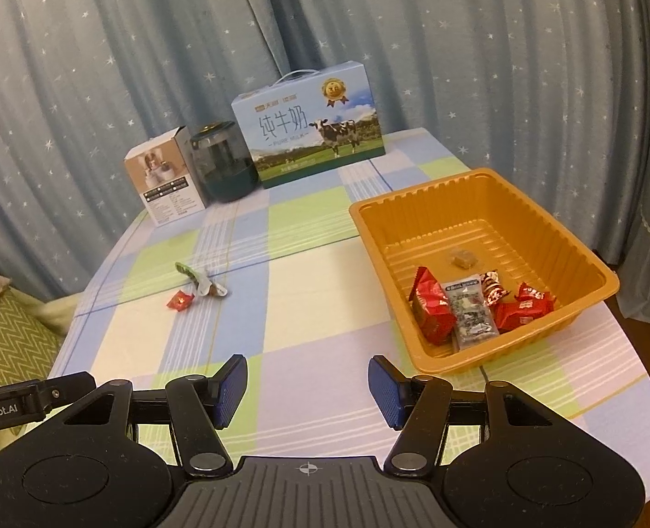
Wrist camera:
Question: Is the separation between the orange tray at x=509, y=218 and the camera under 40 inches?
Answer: Yes

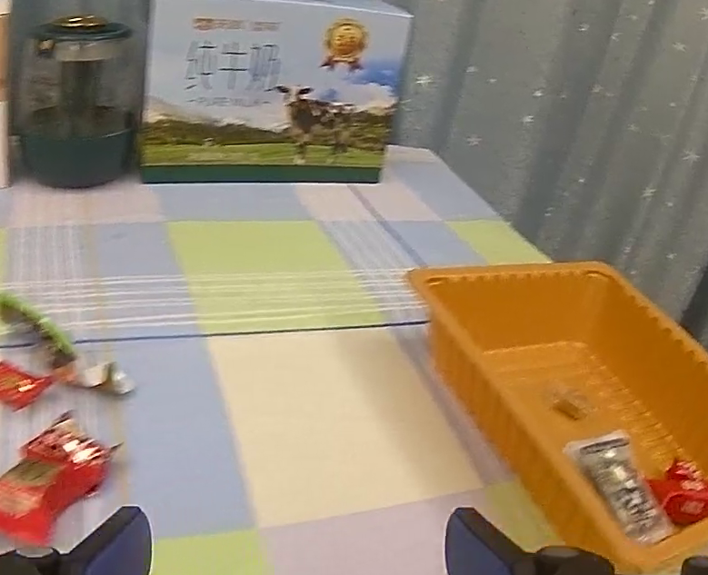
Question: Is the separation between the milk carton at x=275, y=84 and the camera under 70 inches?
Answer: Yes

